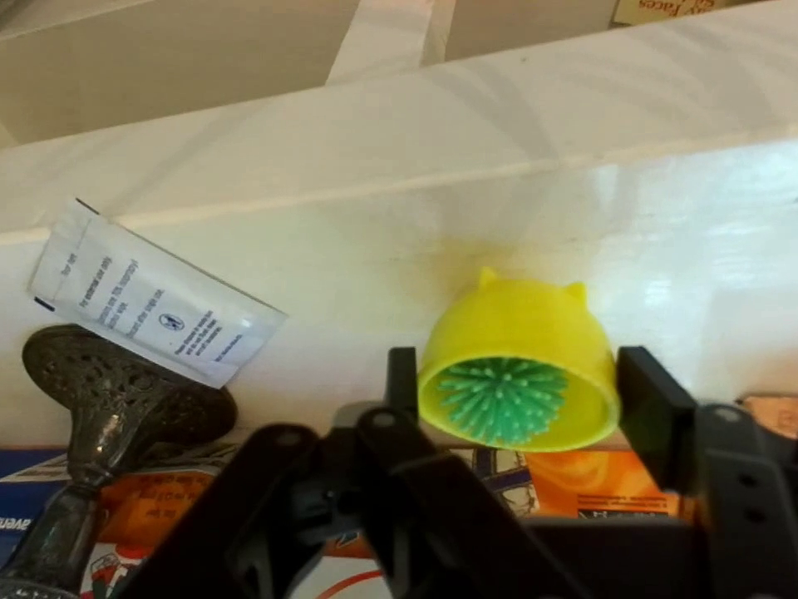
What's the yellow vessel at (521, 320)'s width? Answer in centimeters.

4.7 cm.

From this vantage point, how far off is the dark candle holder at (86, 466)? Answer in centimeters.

23.8 cm.

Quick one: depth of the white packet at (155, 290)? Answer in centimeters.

20.9 cm.

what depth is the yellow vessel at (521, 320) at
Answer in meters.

0.149 m.

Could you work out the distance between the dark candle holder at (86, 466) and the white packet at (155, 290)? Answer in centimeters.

8.4 cm.

